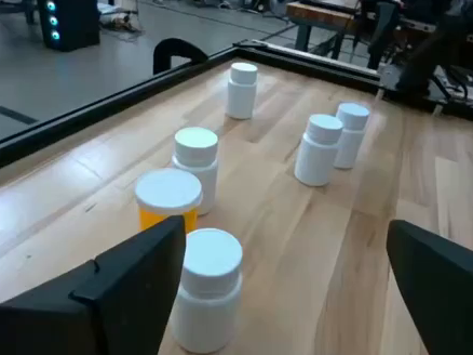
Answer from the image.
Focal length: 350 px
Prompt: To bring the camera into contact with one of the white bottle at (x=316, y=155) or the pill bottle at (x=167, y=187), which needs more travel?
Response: the white bottle

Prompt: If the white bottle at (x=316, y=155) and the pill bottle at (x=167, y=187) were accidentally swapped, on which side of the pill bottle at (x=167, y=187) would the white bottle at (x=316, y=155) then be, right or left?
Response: left

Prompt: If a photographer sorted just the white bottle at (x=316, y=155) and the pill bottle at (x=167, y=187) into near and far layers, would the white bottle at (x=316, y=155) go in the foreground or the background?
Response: the background

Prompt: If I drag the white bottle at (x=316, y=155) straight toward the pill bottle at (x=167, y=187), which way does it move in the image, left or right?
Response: left

